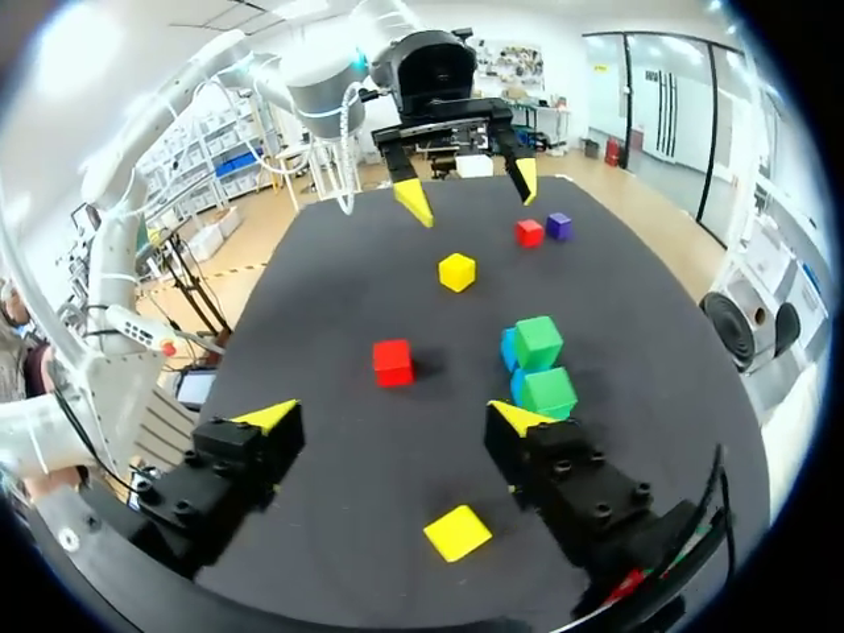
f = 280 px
[request] If a pointer landed on the green cube at (537, 336) when it was meant for the red cube at (391, 355), which direction would correct it, left or right?
[reply] left
[request] After img = np.flipud(img), which side of the green cube at (537, 336) is the red cube at (391, 355) on, left or right?
[reply] left
